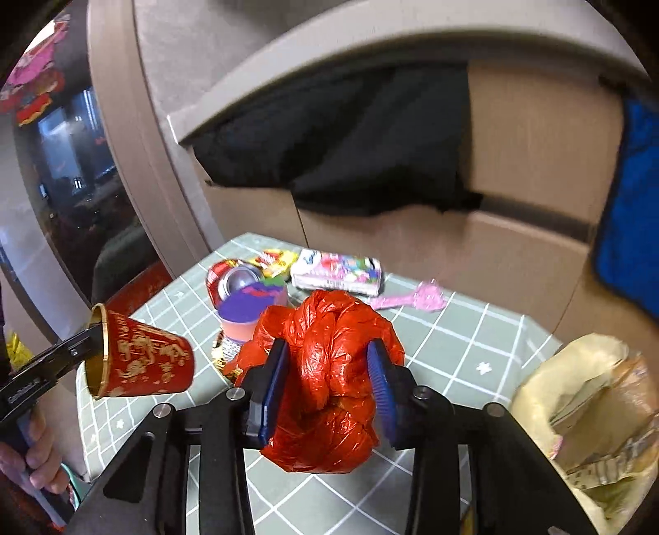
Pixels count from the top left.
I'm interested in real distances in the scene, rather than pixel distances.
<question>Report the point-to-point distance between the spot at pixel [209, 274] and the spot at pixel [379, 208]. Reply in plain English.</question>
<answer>Going straight from the spot at pixel [209, 274] to the spot at pixel [379, 208] covers 0.268 m.</answer>
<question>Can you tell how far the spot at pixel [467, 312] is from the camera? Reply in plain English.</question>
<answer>In camera coordinates, the spot at pixel [467, 312] has a depth of 0.264 m.</answer>
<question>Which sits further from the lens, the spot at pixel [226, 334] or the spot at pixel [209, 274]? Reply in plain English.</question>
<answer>Seen from the camera, of the spot at pixel [209, 274] and the spot at pixel [226, 334] the further one is the spot at pixel [209, 274].</answer>
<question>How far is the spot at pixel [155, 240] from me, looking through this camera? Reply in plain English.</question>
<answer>The camera sees the spot at pixel [155, 240] at a depth of 0.701 m.</answer>
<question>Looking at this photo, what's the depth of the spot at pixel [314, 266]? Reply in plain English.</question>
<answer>The camera is separated from the spot at pixel [314, 266] by 0.326 m.</answer>
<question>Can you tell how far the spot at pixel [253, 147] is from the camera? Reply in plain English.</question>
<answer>The distance from the camera to the spot at pixel [253, 147] comes out to 0.374 m.</answer>
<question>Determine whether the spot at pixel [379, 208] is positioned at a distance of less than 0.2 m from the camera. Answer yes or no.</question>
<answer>No.</answer>
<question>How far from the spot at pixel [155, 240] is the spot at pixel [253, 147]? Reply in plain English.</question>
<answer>The distance separating the spot at pixel [253, 147] and the spot at pixel [155, 240] is roughly 0.564 m.</answer>
